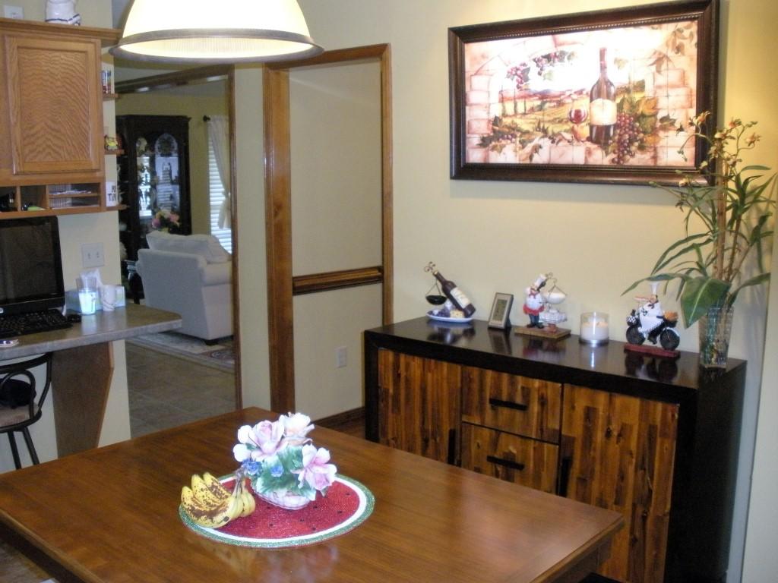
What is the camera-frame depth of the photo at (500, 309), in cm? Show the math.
Edge pixels: (503, 292), (497, 329)
Real span across the line of sight ≈ 15.2 cm
Apparent span = sqrt((503 - 497)^2 + (329 - 292)^2) = 37 px
Focal length ≈ 810 px
Depth = focal length * real span / apparent span = 810 * 15.2 / 37 = 332.8 cm
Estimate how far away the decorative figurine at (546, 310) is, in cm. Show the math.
Edge pixels: (544, 274), (544, 338)
Real span across the line of sight ≈ 25.2 cm
Apparent span = 338 - 274 = 64 px
Depth = focal length * real span / apparent span = 810 * 25.2 / 64 = 318.9 cm
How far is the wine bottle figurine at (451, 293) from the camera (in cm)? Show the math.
Edge pixels: (426, 267), (474, 313)
Real span across the line of sight ≈ 28.8 cm
Apparent span = sqrt((474 - 426)^2 + (313 - 267)^2) = 66 px
Depth = focal length * real span / apparent span = 810 * 28.8 / 66 = 353.5 cm
